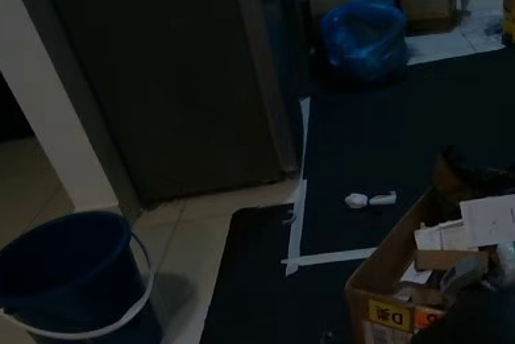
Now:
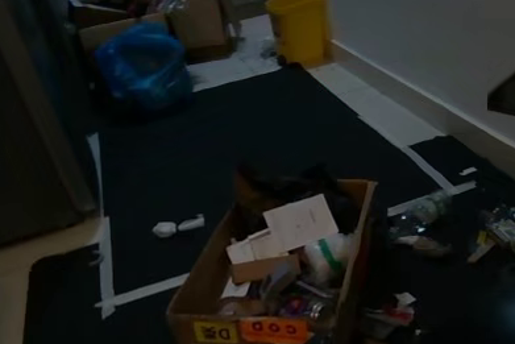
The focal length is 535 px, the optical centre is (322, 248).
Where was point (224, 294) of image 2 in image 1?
[403, 278]
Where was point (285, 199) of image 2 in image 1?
[486, 192]
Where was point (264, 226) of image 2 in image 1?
[457, 216]
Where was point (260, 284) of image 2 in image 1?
[442, 274]
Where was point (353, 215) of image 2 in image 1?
out of view
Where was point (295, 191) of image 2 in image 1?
[499, 184]
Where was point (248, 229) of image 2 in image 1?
[440, 217]
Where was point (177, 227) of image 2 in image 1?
[368, 200]
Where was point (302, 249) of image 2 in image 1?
[494, 248]
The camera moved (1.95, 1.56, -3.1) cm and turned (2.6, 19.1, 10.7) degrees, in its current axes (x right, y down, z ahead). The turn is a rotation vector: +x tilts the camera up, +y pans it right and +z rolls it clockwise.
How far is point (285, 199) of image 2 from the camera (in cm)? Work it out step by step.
In image 1: (486, 192)
Lens distortion: small
With the camera's turn undone = (486, 192) rotated by (-2.6, -19.1, -10.7) degrees = (293, 206)
Disparity in x = 293 − 285 = 8 px, too small to triangulate
Depth by eye ≈ 116.3 cm
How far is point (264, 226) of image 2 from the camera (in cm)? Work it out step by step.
In image 1: (457, 216)
Lens distortion: small
With the camera's turn undone = (457, 216) rotated by (-2.6, -19.1, -10.7) degrees = (271, 234)
Disparity in y = 234 − 226 = 8 px, too small to triangulate
Depth by eye ≈ 117.5 cm
